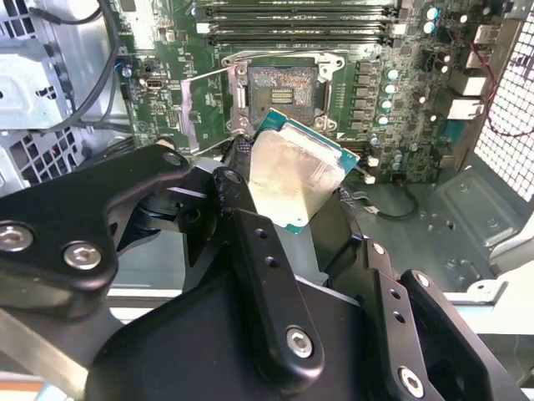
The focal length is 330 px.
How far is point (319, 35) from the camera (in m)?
0.262
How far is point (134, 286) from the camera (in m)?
0.224
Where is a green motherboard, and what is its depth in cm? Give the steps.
Position in the image: (359, 70)
Edge pixels: (121, 91), (450, 91)
Span in pixels = 450 - 121 = 329 px
Real span ≈ 28.4 cm
Depth = focal length * real span / span in pixels = 330 * 28.4 / 329 = 28.5 cm
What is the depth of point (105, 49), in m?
0.285
